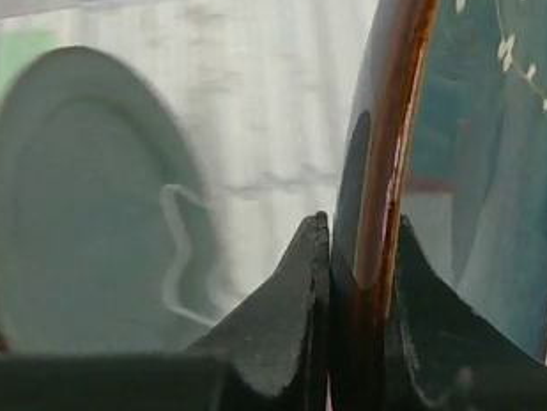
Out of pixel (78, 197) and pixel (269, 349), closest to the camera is pixel (269, 349).
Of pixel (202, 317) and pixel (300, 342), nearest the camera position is pixel (300, 342).
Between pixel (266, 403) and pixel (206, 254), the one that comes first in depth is pixel (266, 403).
